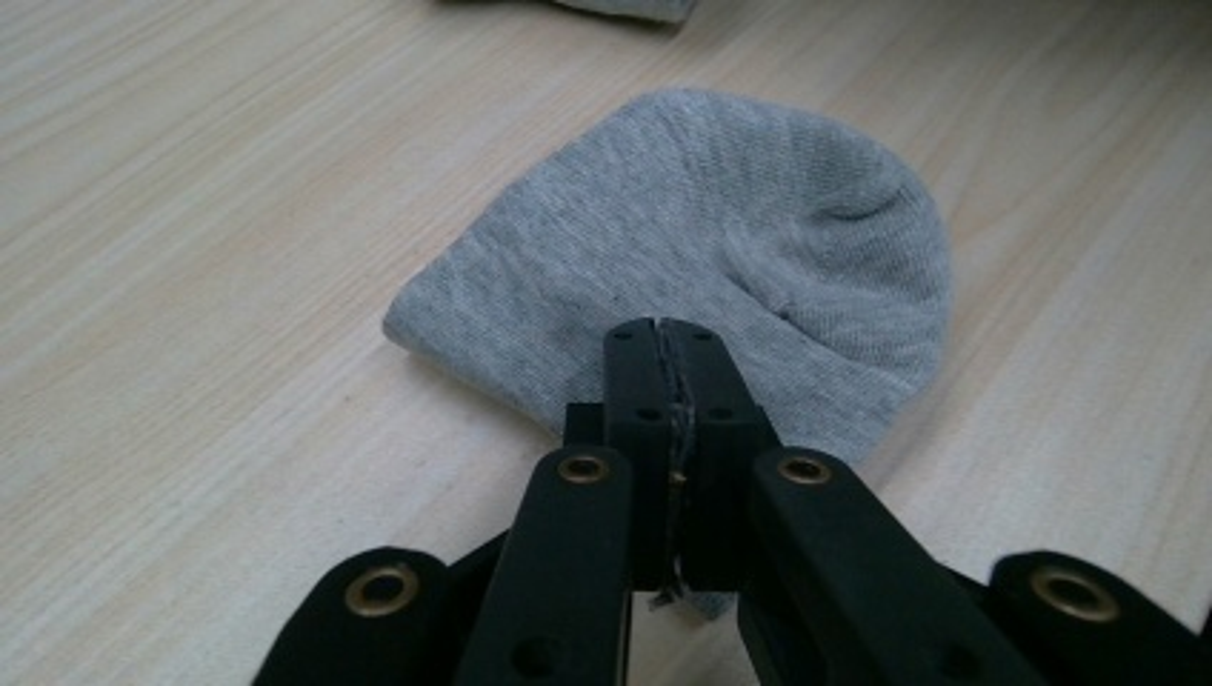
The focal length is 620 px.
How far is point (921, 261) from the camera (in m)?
0.11
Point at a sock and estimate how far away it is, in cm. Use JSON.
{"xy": [724, 215], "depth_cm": 13.5}
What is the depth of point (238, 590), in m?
0.11
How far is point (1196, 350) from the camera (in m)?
0.12
